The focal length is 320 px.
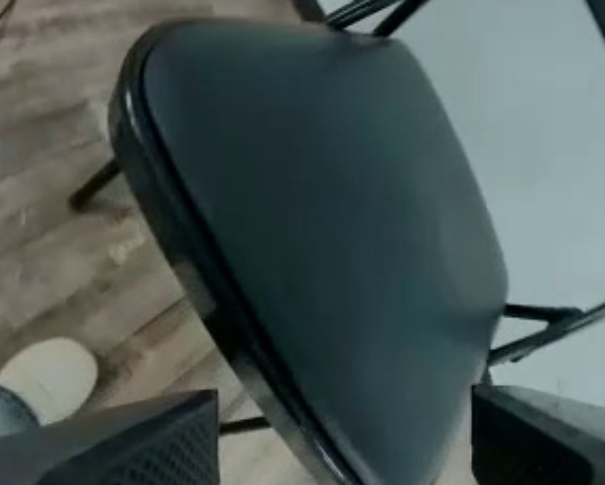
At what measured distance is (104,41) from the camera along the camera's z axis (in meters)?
0.527

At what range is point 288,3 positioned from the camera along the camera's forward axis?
33.73 inches

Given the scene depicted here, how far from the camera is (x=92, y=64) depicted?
0.512 metres

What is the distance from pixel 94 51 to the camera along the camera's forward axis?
20.26 inches

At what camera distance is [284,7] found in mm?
842

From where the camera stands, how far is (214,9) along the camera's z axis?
687mm

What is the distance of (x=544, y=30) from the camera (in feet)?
1.662
